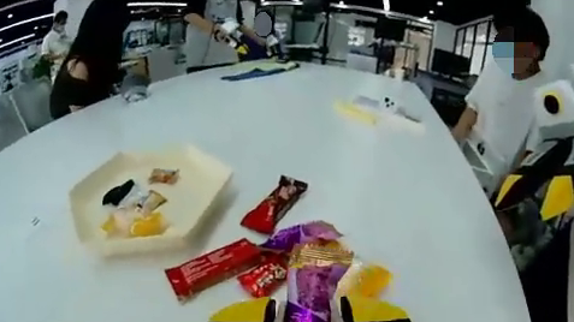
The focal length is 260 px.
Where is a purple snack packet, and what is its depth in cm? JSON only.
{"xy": [290, 237], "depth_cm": 22.8}
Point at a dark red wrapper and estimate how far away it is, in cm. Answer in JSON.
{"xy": [266, 276], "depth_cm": 19.7}
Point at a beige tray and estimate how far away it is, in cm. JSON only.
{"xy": [205, 174], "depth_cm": 31.7}
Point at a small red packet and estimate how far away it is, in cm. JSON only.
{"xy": [266, 214], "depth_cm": 26.5}
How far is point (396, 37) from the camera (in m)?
3.167
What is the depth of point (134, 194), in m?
0.276
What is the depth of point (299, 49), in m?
1.914
